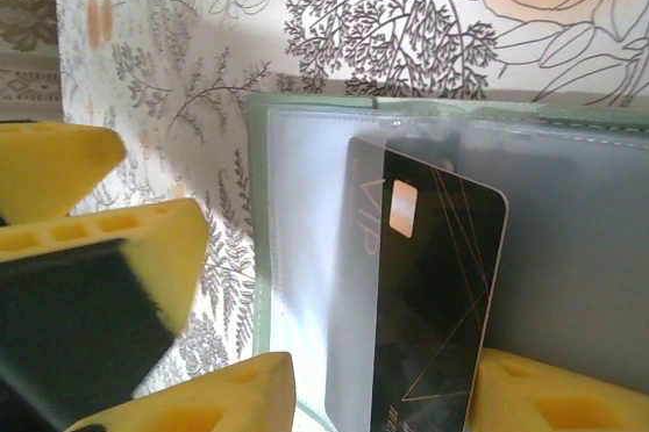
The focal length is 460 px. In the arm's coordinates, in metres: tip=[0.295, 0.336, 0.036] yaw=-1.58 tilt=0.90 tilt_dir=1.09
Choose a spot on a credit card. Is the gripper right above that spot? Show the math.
Credit card: pixel (436, 303)
Going straight down, the gripper lands at: (413, 357)
Offset right in the picture ≈ 0.007 m
Offset up in the picture ≈ 0.014 m
Picture right, in the arm's axes = (cos(yaw), sin(yaw)) = (cos(-1.58), sin(-1.58)) = (-0.009, -1.000)
Picture up, in the arm's axes = (-sin(yaw), cos(yaw)) = (1.000, -0.009)
Move = offset right · picture right + offset up · picture up = 0.007 · (-0.009, -1.000) + 0.014 · (1.000, -0.009) = (0.014, -0.007) m
Goal = tip + move = (0.295, 0.336) + (0.014, -0.007) = (0.309, 0.329) m
Distance to move = √(0.014² + (-0.007)²) = 0.016 m
Lined up (within 0.02 m)? 0.016 < 0.02, so yes
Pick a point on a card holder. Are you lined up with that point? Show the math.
Card holder: pixel (628, 245)
Going straight down, the gripper lands at: (413, 357)
Offset right in the picture ≈ 0.040 m
Offset up in the picture ≈ 0.028 m
Picture right, in the arm's axes = (cos(yaw), sin(yaw)) = (cos(-1.58), sin(-1.58)) = (-0.009, -1.000)
Picture up, in the arm's axes = (-sin(yaw), cos(yaw)) = (1.000, -0.009)
Move = offset right · picture right + offset up · picture up = 0.040 · (-0.009, -1.000) + 0.028 · (1.000, -0.009) = (0.028, -0.040) m
Goal = tip + move = (0.295, 0.336) + (0.028, -0.040) = (0.323, 0.296) m
Distance to move = √(0.028² + (-0.040)²) = 0.049 m
Lined up (within 0.02 m)? 0.049 ≥ 0.02, so no
